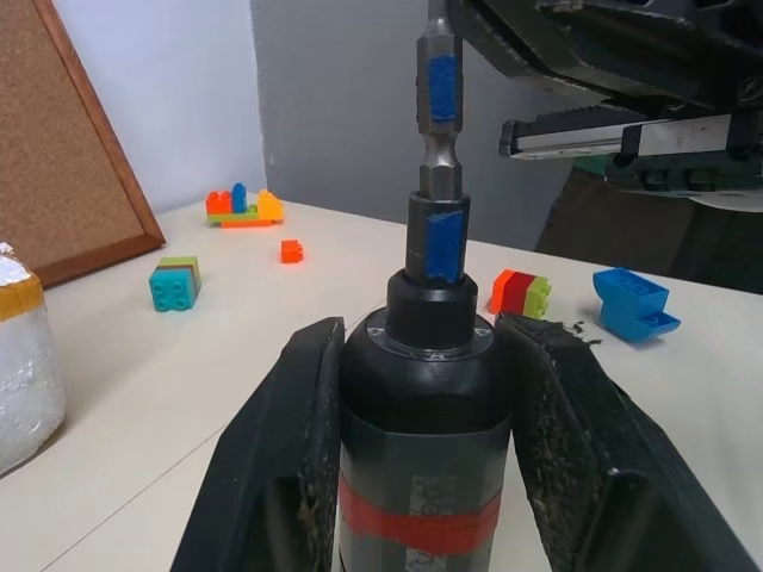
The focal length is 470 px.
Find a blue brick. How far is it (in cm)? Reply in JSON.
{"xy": [173, 288], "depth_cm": 39.8}
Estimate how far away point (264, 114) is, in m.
0.808
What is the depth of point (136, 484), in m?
0.240
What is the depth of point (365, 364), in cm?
8.3
